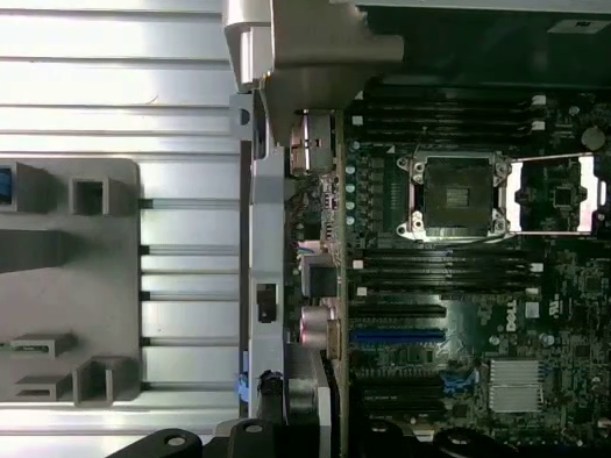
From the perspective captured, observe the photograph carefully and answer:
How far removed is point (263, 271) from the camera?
22.8 cm

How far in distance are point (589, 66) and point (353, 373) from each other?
293 mm

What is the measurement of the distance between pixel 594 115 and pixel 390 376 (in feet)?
0.914

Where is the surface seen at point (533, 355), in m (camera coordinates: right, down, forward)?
(0.195, 0.108, 0.390)

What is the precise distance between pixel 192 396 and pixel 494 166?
32.3cm

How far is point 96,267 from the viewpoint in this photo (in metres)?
0.381

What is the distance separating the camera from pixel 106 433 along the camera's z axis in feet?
1.260

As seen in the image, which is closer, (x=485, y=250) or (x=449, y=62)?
(x=449, y=62)

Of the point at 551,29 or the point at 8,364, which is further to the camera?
the point at 8,364

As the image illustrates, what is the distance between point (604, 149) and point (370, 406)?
0.293 m

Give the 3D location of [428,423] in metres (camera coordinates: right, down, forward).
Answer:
(0.104, 0.165, 0.381)

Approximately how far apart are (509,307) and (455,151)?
0.456ft

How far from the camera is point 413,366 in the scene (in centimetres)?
38.4

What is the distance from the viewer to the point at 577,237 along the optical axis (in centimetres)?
39.5

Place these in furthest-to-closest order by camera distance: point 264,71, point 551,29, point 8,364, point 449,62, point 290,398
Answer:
point 8,364, point 449,62, point 551,29, point 264,71, point 290,398

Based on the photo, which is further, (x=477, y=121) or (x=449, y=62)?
(x=477, y=121)

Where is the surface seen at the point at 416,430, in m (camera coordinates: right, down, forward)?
(0.091, 0.167, 0.372)

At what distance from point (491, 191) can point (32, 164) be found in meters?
0.387

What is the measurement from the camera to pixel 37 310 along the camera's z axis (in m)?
0.377

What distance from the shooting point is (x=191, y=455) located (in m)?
0.093

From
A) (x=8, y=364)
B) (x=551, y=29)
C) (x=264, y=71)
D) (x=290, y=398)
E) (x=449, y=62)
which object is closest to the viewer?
(x=290, y=398)

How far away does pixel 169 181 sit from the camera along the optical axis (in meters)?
0.391

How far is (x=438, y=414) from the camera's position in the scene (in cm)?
38.3
